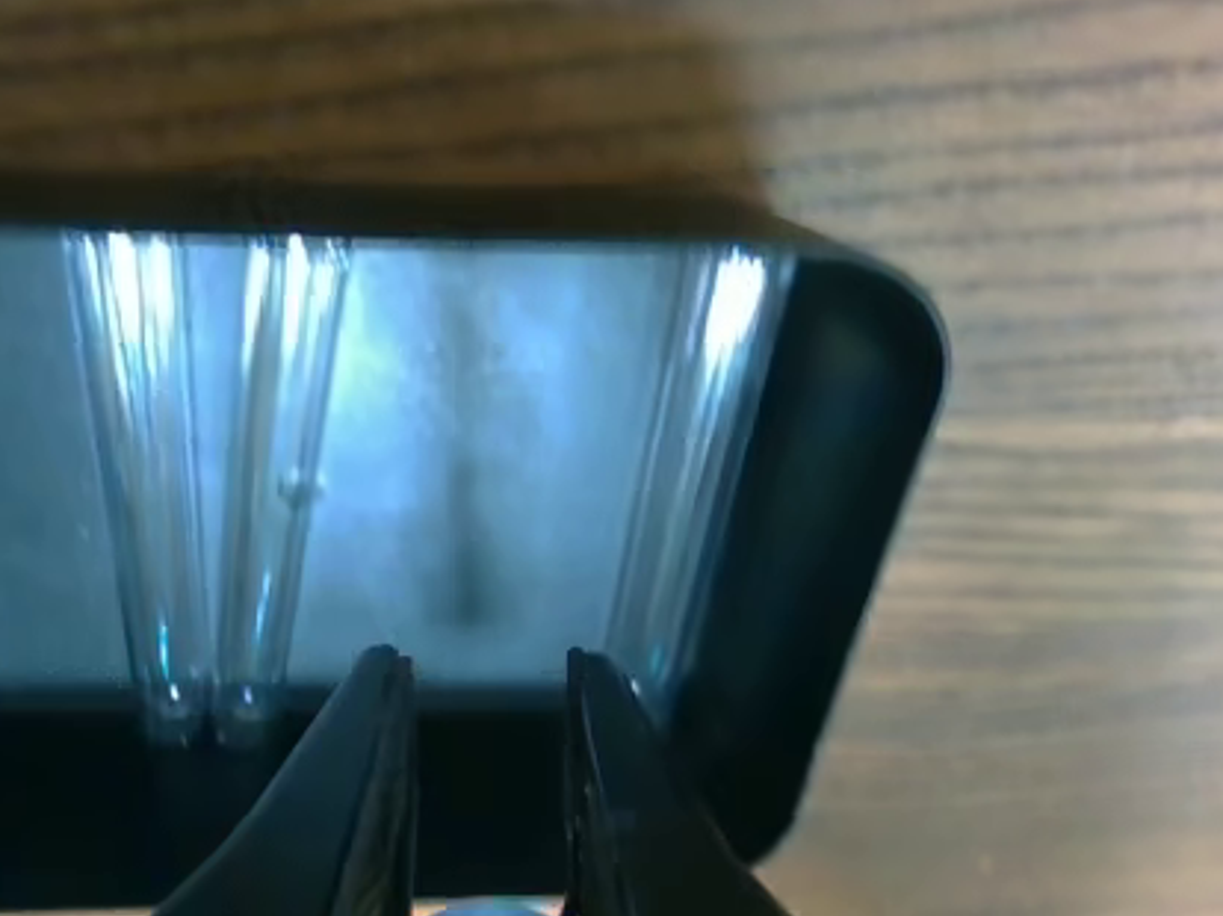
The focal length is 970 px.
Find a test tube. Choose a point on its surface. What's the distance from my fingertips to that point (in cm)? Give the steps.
Where the fingertips would meet: pixel (499, 698), depth ≈ 9.8 cm
Test tube: pixel (122, 267), depth ≈ 15.3 cm
Forward = object depth - fingertip depth = 15.3 - 9.8 = 5.5 cm
Right of the fingertips ≈ -6.0 cm
Down from the fingertips ≈ -5.2 cm
Distance = √(forward² + right² + down²) = √(5.5² + (-6.0)² + (-5.2)²) = 9.7 cm
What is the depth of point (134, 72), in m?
0.141
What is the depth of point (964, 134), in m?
0.160
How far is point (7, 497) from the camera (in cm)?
17.3
